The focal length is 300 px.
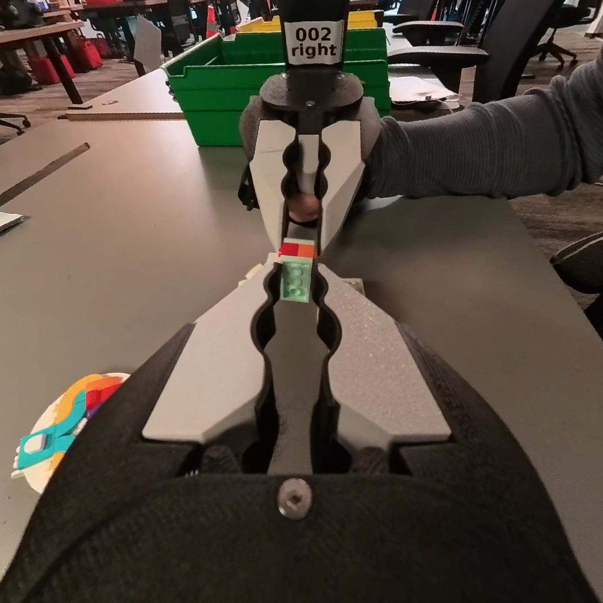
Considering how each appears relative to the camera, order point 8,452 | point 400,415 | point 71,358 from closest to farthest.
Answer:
1. point 400,415
2. point 8,452
3. point 71,358

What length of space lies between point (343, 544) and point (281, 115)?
229 millimetres

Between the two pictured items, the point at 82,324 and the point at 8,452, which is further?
the point at 82,324

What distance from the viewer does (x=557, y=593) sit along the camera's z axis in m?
0.04

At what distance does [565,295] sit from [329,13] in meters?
0.25

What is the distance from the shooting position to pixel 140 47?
3270 millimetres

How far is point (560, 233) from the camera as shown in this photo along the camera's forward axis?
1.37 meters

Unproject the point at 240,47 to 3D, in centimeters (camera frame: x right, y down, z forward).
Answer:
(-10.6, -43.8, 50.3)

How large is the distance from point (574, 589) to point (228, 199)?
359 mm

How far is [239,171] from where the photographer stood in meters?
0.39

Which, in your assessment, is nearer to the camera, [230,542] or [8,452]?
[230,542]

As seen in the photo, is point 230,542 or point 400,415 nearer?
point 230,542

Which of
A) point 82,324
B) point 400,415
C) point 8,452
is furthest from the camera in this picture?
point 82,324

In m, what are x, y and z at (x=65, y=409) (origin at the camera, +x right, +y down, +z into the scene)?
(-0.131, 0.060, 0.165)

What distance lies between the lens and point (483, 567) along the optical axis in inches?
1.73

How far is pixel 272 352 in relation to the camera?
201mm

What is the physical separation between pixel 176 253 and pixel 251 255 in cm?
7.3

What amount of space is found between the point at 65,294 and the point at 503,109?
43.4 centimetres

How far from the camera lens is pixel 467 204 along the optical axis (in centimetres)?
31.1

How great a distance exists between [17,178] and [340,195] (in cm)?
49.0

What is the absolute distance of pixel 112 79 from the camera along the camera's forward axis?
4.01 metres

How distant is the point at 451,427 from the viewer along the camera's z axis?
0.219 ft

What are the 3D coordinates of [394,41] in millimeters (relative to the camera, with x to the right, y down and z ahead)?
(322, -903, 1016)
